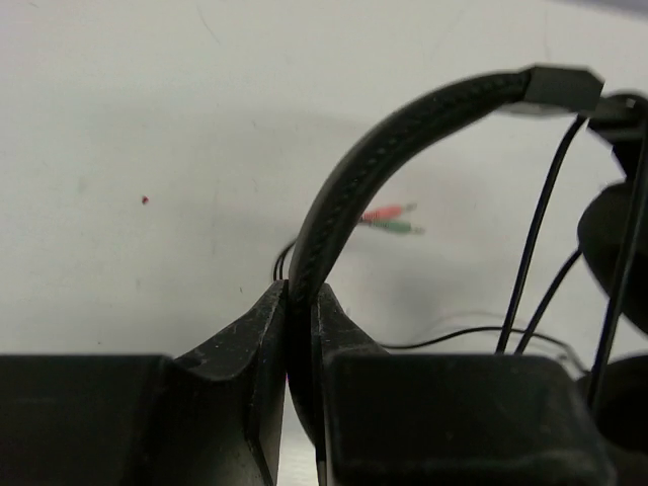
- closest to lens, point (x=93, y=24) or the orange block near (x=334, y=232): orange block not visible
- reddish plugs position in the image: (x=390, y=215)
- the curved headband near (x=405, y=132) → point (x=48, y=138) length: 32.1 centimeters
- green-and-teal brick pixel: green-and-teal brick not visible
